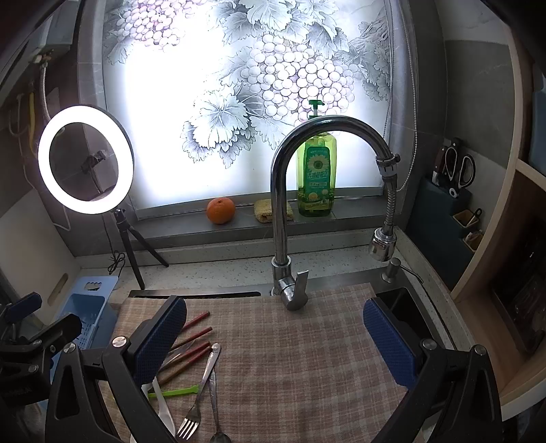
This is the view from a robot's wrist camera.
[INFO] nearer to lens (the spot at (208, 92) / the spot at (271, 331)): spot at (271, 331)
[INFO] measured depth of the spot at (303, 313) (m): 0.354
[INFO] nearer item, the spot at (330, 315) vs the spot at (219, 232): spot at (330, 315)
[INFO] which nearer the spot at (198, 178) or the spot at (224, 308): spot at (224, 308)
